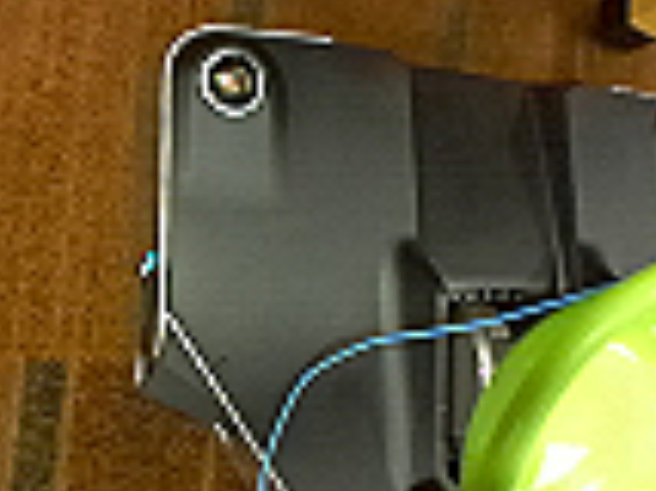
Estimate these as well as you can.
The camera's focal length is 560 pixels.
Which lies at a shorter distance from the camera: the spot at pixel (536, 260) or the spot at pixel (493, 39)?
spot at pixel (536, 260)
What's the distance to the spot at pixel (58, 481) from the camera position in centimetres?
69.1
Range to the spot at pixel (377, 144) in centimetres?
51.1
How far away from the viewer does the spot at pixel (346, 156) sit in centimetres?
50.1
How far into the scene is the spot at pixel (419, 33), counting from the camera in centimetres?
87.0
